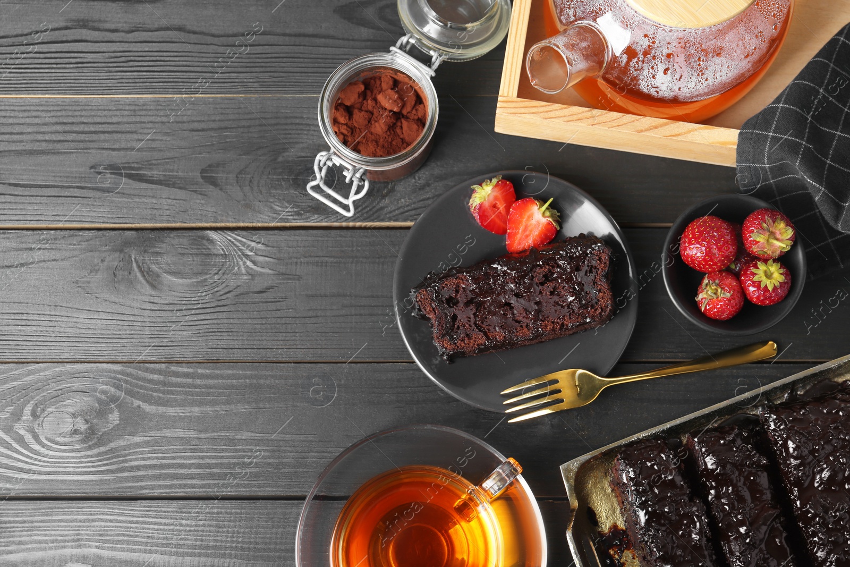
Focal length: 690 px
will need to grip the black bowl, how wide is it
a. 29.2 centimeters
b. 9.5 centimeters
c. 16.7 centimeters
b.
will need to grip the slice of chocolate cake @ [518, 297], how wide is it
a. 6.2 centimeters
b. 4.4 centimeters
a.
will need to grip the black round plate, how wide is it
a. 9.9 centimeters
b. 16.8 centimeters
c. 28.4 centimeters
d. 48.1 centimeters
b.
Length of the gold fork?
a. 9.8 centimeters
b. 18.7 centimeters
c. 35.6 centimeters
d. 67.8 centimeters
b.
